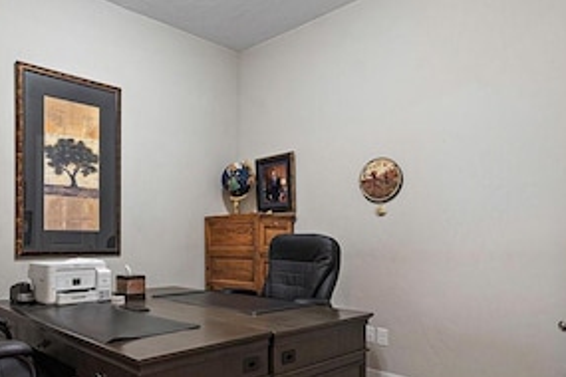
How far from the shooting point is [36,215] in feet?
9.10

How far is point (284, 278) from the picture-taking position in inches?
113

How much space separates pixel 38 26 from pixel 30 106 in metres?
0.58

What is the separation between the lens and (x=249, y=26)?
159 inches

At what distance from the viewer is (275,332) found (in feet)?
5.59

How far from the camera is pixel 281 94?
4.16 m

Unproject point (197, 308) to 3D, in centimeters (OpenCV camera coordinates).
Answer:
(-48, 65, 221)

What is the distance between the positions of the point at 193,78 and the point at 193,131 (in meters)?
0.49

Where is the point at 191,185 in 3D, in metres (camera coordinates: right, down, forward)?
(-0.89, 0.00, 3.92)

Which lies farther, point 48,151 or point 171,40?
point 171,40

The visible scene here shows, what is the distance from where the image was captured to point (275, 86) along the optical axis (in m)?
4.22

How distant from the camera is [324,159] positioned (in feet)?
12.5

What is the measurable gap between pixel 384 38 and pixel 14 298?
3142 millimetres

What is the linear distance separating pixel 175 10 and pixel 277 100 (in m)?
1.15

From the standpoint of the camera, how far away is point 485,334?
2989mm

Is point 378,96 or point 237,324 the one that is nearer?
point 237,324

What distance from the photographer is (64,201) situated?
9.62 feet

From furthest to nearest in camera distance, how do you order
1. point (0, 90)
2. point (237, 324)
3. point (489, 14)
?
point (489, 14)
point (0, 90)
point (237, 324)

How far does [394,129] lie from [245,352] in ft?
7.69

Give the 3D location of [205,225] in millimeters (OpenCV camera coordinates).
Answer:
(-780, 369, 3996)

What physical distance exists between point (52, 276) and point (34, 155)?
3.53 feet

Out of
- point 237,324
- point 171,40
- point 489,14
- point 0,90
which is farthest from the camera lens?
point 171,40

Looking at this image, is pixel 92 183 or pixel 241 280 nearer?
pixel 92 183
